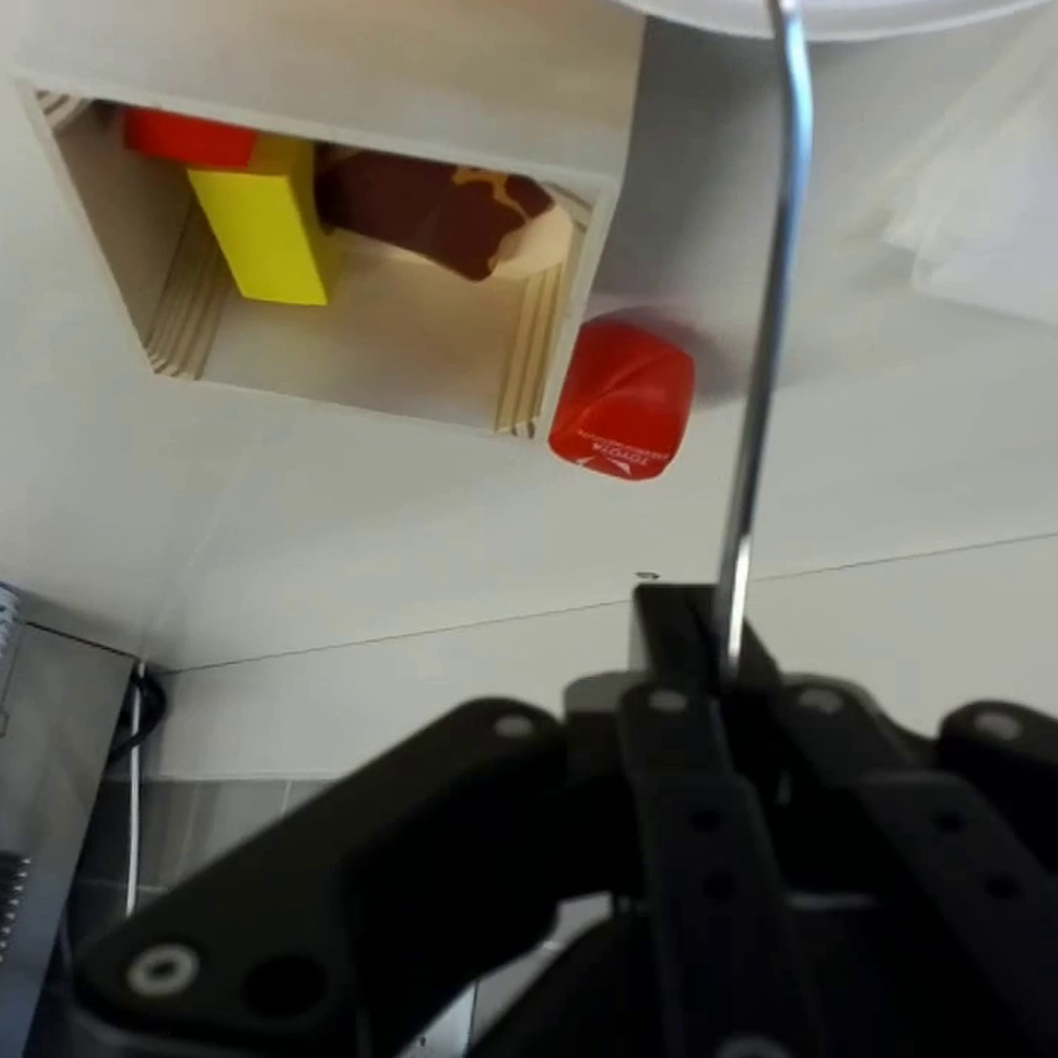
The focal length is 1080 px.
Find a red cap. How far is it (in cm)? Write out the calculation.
Pixel: (620, 420)
Edges: (605, 473), (645, 333)
Size in pixels = sqrt((645 - 605)**2 + (473 - 333)**2) = 146 px
Physical size ~ 5.1 cm
Depth = focal length * physical size / size in pixels = 1080 * 5.1 / 146 = 37.7 cm
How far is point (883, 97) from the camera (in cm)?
27.6
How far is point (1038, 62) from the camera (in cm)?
25.7
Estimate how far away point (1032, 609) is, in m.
0.488
